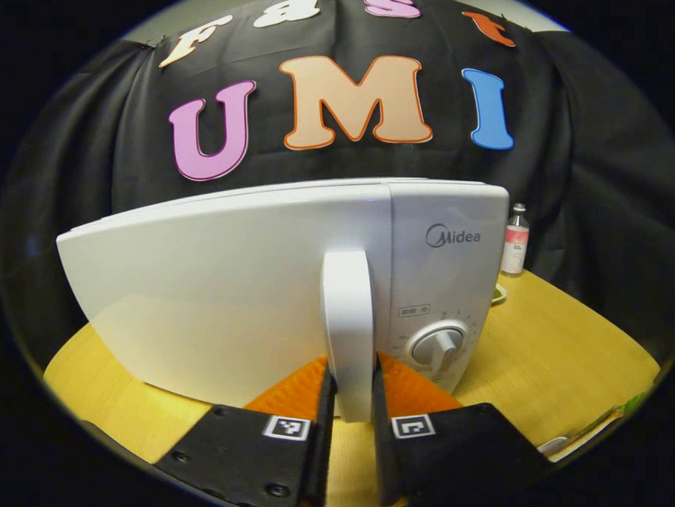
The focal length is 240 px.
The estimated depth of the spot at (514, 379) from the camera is 0.18 m.
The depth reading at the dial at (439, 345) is 0.12 m.
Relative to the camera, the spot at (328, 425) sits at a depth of 0.07 m.
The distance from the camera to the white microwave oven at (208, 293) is 0.12 m.
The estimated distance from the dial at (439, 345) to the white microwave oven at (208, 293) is 0.13 m.
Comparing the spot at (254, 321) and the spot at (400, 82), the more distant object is the spot at (400, 82).
